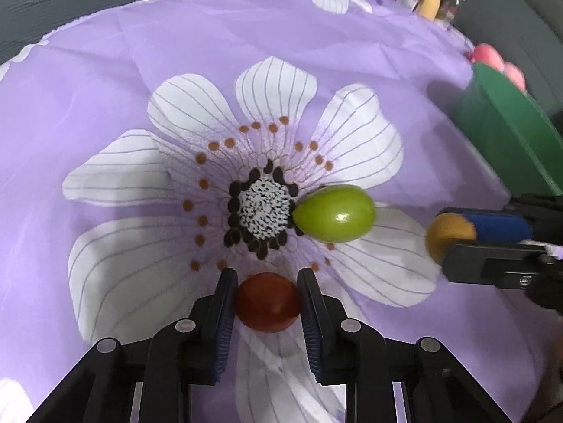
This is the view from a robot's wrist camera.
1. How far from the camera would you say the green fruit @ (x=338, y=213) is?
13.5 cm
2. Determine the physical width of the green fruit @ (x=338, y=213).
3.1 cm
3. Tell me the actual length of the green fruit @ (x=338, y=213).
4.6 cm
